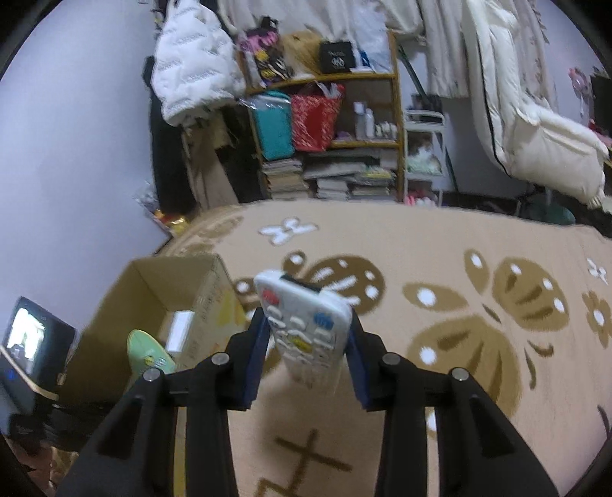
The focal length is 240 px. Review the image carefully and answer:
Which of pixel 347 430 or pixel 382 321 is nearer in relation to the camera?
pixel 347 430

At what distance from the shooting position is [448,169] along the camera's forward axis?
3.716ft

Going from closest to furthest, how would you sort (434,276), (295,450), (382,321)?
1. (295,450)
2. (382,321)
3. (434,276)

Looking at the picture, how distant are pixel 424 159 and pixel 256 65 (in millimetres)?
880

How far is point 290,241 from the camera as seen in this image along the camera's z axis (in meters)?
0.419

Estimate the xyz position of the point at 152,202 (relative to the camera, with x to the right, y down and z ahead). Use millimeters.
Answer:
(-767, -258, 982)

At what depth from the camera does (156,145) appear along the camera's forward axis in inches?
34.06

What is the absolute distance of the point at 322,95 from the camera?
32.56 inches

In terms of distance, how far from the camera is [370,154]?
104.8 centimetres

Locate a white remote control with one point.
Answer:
[302, 325]

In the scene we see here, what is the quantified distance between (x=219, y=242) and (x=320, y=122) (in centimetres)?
70.8

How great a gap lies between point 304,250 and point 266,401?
24.4cm

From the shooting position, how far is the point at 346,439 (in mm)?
168

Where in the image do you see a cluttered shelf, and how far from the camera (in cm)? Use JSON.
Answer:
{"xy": [325, 115], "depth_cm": 85.9}

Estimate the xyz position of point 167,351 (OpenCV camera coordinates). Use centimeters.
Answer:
(-16.8, 11.8, 23.3)

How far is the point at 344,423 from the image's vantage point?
18.2 centimetres

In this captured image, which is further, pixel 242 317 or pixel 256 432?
pixel 242 317

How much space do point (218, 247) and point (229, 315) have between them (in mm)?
231

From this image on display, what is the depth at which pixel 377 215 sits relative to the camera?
0.460 m
